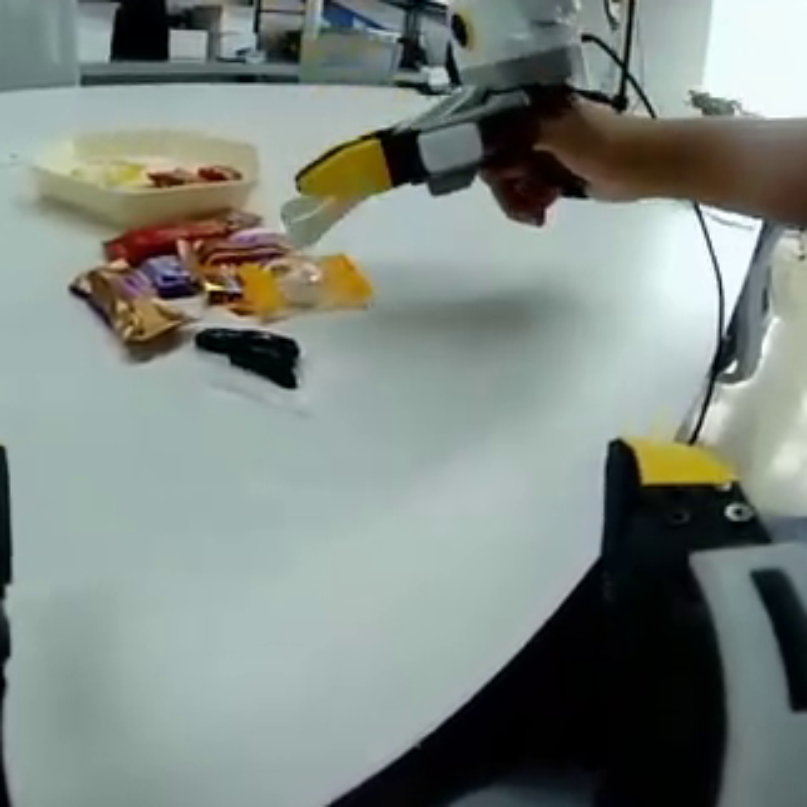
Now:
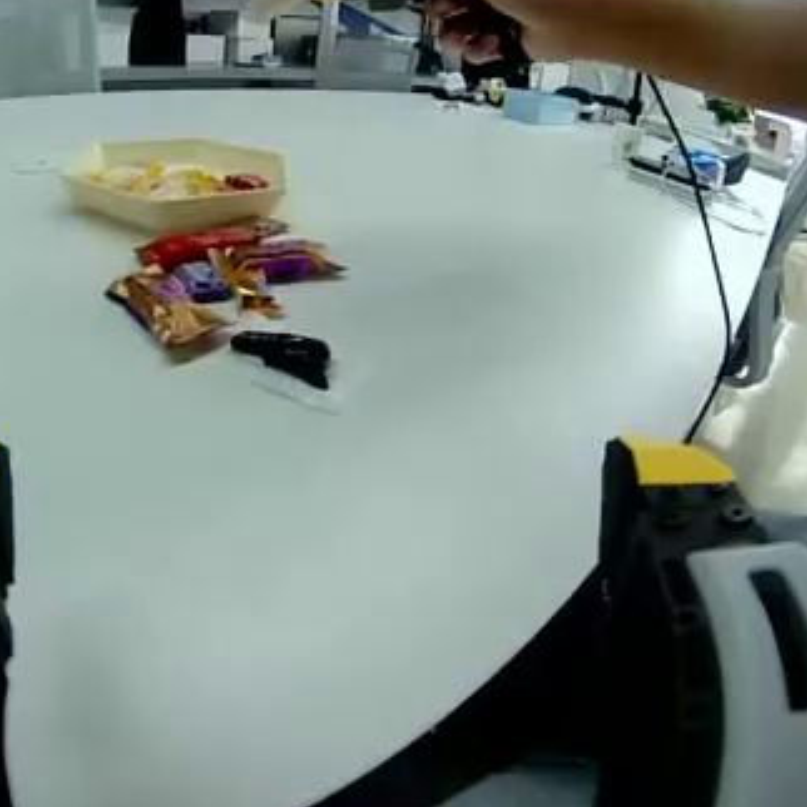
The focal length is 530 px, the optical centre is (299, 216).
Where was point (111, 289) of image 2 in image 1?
[75, 284]
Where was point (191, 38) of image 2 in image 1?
[175, 33]
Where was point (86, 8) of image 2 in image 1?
[66, 2]
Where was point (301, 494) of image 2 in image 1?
[264, 502]
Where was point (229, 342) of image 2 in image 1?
[193, 339]
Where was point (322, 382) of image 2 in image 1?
[290, 381]
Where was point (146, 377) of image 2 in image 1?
[113, 373]
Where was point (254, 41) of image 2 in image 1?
[238, 36]
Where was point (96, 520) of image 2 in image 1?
[47, 526]
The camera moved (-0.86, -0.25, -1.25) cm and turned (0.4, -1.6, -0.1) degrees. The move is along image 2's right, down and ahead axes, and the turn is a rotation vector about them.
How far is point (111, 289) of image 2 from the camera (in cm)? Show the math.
Match in image 1: (75, 284)
Lens distortion: too large to triangulate
Depth ~ 29.7 cm
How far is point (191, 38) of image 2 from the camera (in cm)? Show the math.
Match in image 1: (175, 33)
Lens distortion: too large to triangulate
Depth ~ 252.1 cm
